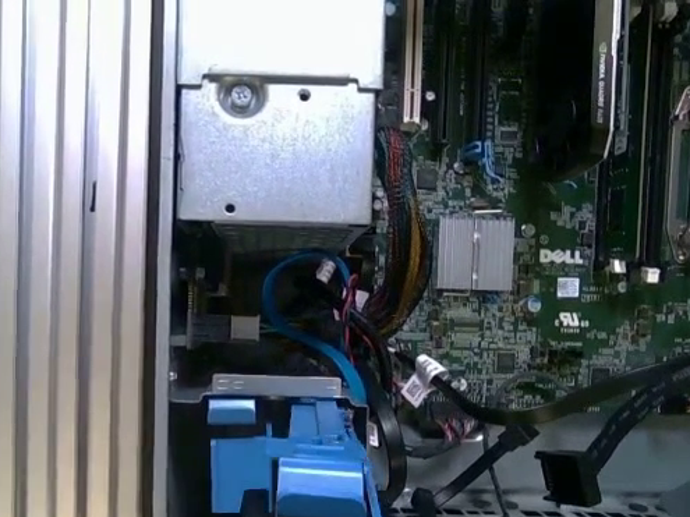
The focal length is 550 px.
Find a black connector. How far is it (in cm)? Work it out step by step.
Pixel: (568, 470)
Edge pixels: (564, 450), (573, 505)
Size in pixels = sqrt((573 - 564)^2 + (505 - 450)^2) = 56 px
Physical size: about 1.5 cm
Depth = focal length * physical size / size in pixels = 550 * 1.5 / 56 = 14.7 cm
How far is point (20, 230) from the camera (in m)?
0.338
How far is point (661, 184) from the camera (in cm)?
30.9
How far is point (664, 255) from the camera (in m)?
0.320
